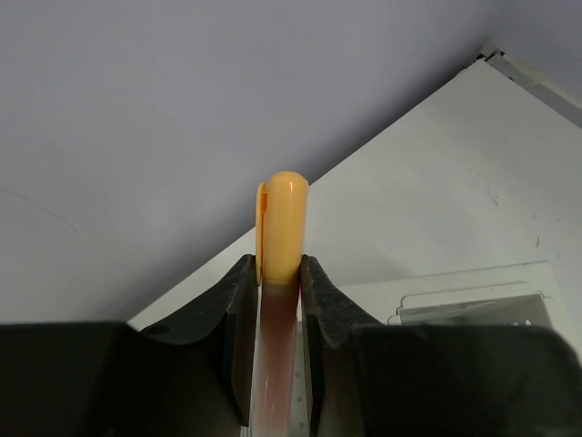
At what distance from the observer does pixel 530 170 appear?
0.349m

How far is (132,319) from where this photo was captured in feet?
1.040

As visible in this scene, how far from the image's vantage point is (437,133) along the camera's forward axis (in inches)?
14.67

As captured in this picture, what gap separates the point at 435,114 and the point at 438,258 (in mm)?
163

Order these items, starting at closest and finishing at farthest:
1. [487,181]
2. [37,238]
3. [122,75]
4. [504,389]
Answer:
[504,389], [122,75], [37,238], [487,181]

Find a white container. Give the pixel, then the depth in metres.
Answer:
[473,304], 0.184 metres

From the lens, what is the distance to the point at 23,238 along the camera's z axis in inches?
8.16

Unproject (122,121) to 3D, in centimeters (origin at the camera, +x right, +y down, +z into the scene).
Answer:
(-9.3, -5.5, 19.1)

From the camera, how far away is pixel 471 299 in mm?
181

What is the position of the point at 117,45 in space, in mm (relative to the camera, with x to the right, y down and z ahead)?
(-80, -81, 161)

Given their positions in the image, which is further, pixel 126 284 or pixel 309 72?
pixel 126 284

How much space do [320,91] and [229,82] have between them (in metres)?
0.093

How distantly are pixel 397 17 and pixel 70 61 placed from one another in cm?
23.9

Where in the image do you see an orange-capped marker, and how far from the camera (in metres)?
(282, 218), 0.124 metres

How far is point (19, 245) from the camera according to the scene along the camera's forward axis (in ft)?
0.687

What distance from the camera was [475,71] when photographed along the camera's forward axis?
0.401m

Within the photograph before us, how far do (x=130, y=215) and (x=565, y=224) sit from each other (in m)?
0.374

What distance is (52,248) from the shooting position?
0.748ft

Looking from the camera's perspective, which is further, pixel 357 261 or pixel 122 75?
pixel 357 261
